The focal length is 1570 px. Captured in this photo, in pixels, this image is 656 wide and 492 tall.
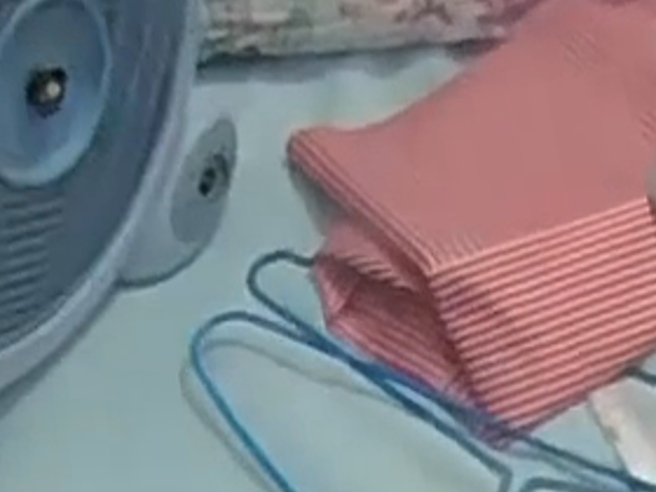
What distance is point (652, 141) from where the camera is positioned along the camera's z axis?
2.862ft

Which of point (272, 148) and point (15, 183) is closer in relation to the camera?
point (15, 183)

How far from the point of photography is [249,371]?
827 millimetres

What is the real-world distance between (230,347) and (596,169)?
217mm

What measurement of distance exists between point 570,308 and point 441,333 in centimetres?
7.0

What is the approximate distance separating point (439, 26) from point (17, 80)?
1.210 ft

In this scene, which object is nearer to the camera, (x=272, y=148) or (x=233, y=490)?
(x=233, y=490)

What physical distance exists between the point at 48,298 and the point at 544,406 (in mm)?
261

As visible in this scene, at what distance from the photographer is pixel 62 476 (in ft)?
2.570

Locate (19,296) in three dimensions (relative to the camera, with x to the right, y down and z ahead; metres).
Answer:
(-0.151, 0.025, 0.770)

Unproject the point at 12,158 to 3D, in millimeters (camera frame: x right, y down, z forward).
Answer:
(-145, -40, 722)

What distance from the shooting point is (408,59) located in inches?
39.67

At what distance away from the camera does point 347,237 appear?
2.839 feet

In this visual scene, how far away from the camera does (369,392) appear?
82.2cm

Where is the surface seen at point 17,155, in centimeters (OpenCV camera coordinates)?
(-14.3, -4.2, 72.7)

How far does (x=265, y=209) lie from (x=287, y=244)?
0.025m

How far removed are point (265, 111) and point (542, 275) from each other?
0.727 ft

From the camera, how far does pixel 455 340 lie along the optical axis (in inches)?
32.19

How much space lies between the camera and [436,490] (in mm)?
781

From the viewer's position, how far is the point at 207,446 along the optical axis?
2.650ft
